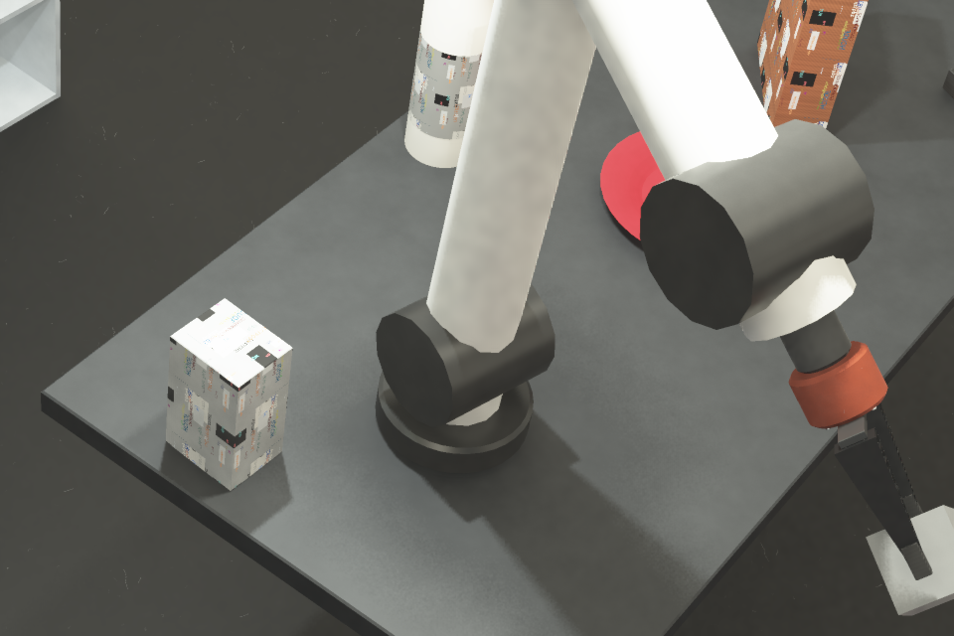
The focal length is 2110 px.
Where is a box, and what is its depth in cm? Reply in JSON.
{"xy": [228, 394], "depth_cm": 178.3}
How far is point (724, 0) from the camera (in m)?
2.471
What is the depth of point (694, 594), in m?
1.855
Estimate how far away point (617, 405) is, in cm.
200.0
